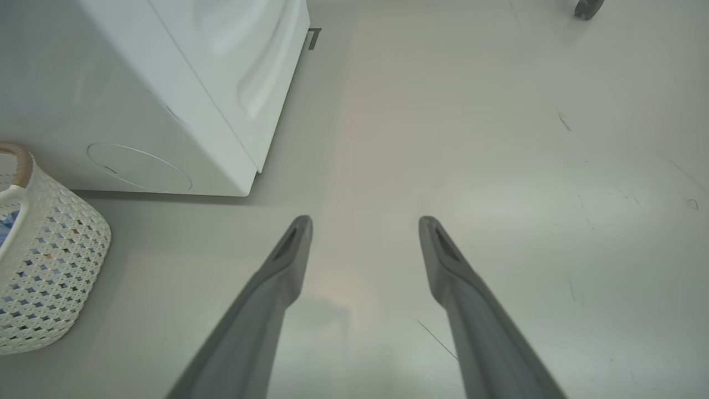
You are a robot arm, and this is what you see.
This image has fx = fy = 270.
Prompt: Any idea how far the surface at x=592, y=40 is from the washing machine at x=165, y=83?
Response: 30.0 inches

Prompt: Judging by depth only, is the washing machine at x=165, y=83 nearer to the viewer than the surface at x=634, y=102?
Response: yep

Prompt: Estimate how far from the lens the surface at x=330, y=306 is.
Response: 13.5 inches

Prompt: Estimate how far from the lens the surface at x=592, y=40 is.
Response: 20.8 inches

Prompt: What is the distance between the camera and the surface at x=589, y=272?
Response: 12.2 inches

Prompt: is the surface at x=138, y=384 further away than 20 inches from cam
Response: nope

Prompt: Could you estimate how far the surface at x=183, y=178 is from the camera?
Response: 13.5 inches

